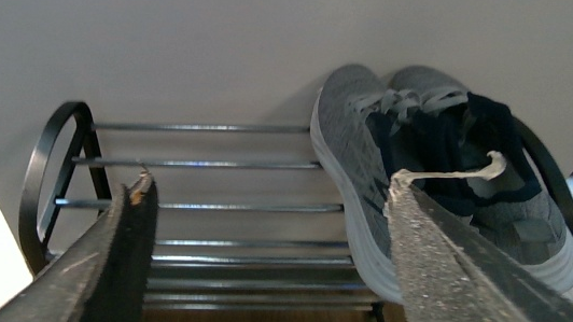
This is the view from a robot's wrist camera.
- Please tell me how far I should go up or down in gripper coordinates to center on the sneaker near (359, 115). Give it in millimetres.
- Go 148 millimetres down.
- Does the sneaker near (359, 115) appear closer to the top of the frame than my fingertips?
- Yes.
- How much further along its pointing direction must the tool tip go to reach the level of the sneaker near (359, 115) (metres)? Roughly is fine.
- 0.26 metres.
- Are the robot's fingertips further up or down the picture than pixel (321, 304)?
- In the picture, the robot's fingertips appear further up.
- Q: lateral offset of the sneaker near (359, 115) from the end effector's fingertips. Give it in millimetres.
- Maybe 115 millimetres right.
